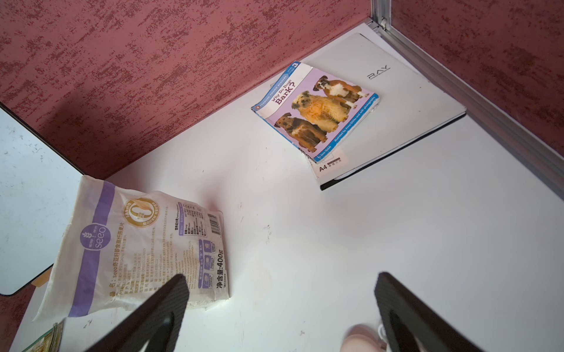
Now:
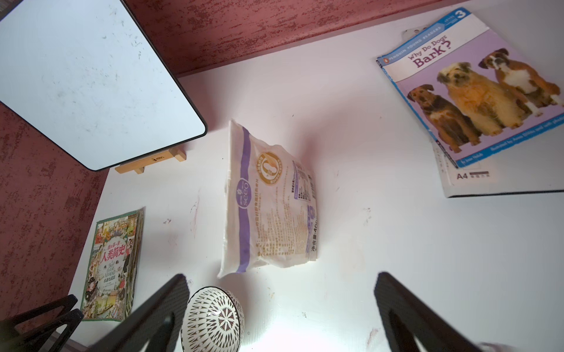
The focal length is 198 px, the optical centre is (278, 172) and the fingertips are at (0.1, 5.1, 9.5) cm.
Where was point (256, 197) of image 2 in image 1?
[119, 239]
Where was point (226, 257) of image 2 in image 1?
[49, 299]
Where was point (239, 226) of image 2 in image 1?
[80, 267]
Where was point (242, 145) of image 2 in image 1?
[99, 195]
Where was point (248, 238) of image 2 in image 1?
[93, 278]
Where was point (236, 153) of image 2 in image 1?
[86, 201]
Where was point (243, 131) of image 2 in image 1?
[103, 184]
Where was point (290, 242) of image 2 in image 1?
[165, 277]
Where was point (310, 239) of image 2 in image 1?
[207, 273]
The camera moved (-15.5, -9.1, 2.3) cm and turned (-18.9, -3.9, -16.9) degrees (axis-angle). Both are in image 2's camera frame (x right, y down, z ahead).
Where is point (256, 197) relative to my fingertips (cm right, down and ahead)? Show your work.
Same point in image 1: (119, 239)
Lens distortion: small
Without the rotation = (119, 239) rotated by (18.9, 3.9, 16.9) degrees = (140, 127)
Disparity in x = 140 - 256 = -116 px
Pixels from centre = 140 - 278 = -138 px
Depth = (focal length * move right - pixels from centre * move ahead) / disparity = (198 * (-15.5) - (-138) * 2.3) / (-116) = (-3069 - (-317.4)) / (-116) = -2751.6 / (-116) = 23.7 cm
Right of the camera: about -2.6 cm
Down from the camera: about 2.8 cm
From the fingertips = (right, down, depth) - fingertips = (-2.6, 2.8, 23.7) - (0.1, 5.1, 9.5) = (-2.7, -2.3, 14.2) cm
Would closing now pinch that exact spot? no
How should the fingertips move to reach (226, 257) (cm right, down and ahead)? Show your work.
Same point in image 1: (49, 299)
Lens distortion: small
Without the rotation = (49, 299) rotated by (18.9, 3.9, 16.9) degrees = (82, 160)
Disparity in x = 82 - 226 = -144 px
Pixels from centre = 82 - 278 = -196 px
Depth = (focal length * move right - pixels from centre * move ahead) / disparity = (198 * (-15.5) - (-196) * 2.3) / (-144) = (-3069 - (-450.8)) / (-144) = -2618.2 / (-144) = 18.2 cm
Right of the camera: about -4.8 cm
Down from the camera: about 7.3 cm
From the fingertips = (right, down, depth) - fingertips = (-4.8, 7.3, 18.2) - (0.1, 5.1, 9.5) = (-4.9, 2.2, 8.7) cm
Would closing now pinch that exact spot? no
